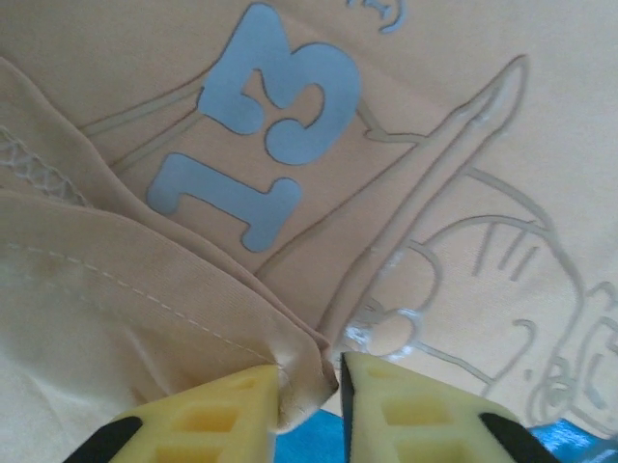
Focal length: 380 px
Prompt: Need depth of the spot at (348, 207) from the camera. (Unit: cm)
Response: 8.6 cm

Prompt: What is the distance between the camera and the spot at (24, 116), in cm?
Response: 6.6 cm

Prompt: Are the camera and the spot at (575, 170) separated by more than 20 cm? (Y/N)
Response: N

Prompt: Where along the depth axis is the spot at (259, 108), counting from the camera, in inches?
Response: 2.9 in

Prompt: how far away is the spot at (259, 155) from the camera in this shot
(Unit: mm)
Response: 78 mm

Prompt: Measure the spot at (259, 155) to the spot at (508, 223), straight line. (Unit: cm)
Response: 6.7 cm

